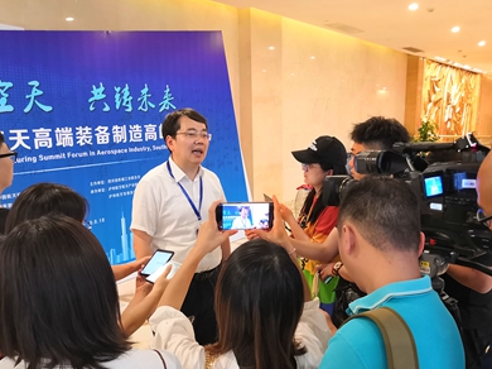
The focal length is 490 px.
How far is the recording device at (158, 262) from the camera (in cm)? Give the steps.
Edges: (140, 275), (169, 250)
True size across the line of sight ~ 15.1 cm
Size in the image = sqrt((169 - 140)**2 + (275 - 250)**2) = 38 px
Distance from the camera = focal length * true size / size in the image = 490 * 15.1 / 38 = 194.7 cm
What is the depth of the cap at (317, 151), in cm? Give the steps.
Edges: (293, 156), (345, 147)
True size across the line of sight ~ 23.5 cm
Size in the image = sqrt((345 - 293)**2 + (156 - 147)**2) = 53 px
Distance from the camera = focal length * true size / size in the image = 490 * 23.5 / 53 = 217.3 cm
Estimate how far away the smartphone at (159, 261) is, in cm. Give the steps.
Edges: (140, 275), (171, 251)
True size across the line of sight ~ 15.6 cm
Size in the image = sqrt((171 - 140)**2 + (275 - 251)**2) = 39 px
Distance from the camera = focal length * true size / size in the image = 490 * 15.6 / 39 = 196.0 cm
